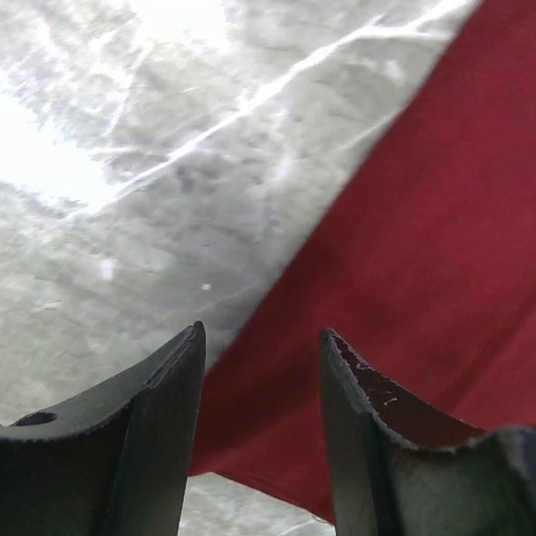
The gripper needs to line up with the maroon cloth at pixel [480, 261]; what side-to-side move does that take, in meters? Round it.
Right 0.09 meters
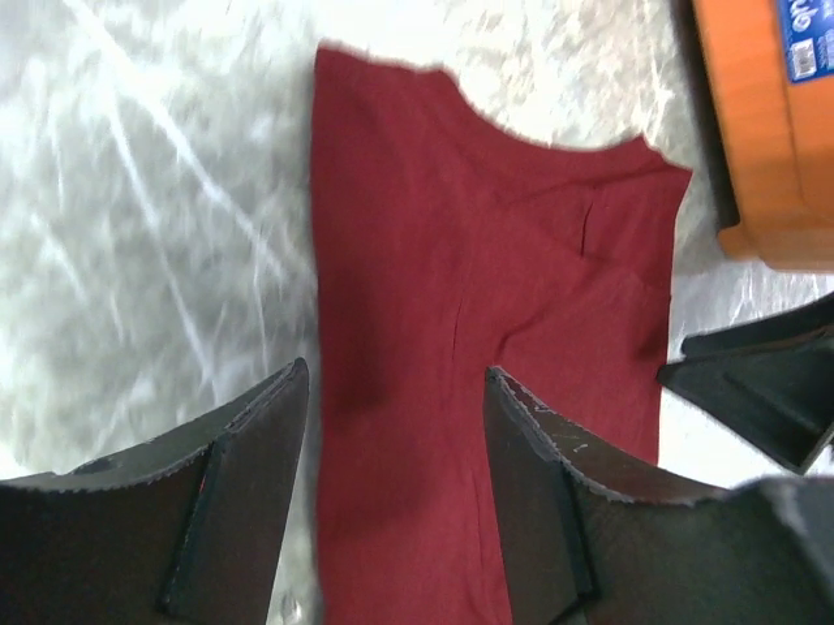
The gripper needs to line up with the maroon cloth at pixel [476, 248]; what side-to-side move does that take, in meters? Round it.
Right 0.03 meters
